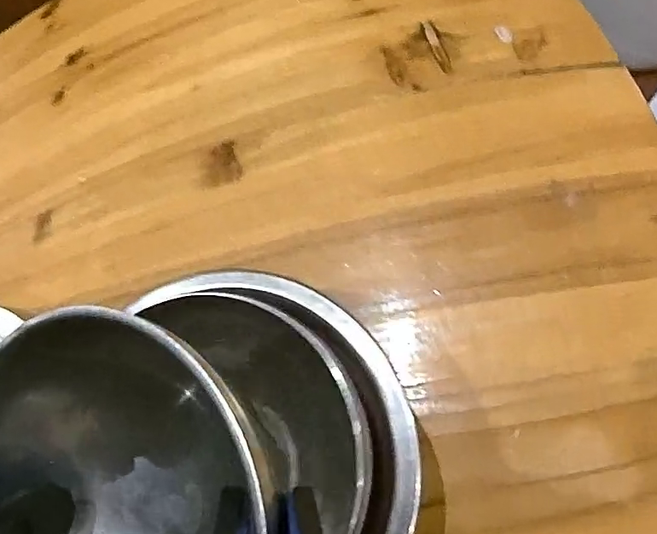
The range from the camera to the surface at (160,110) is 33 cm.
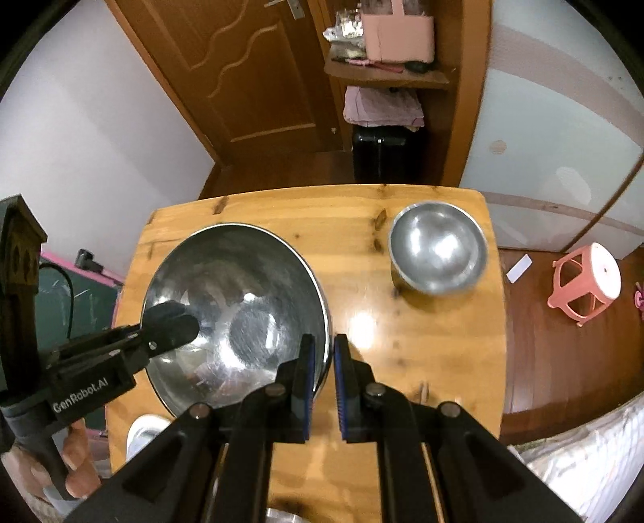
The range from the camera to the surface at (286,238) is 34 cm.
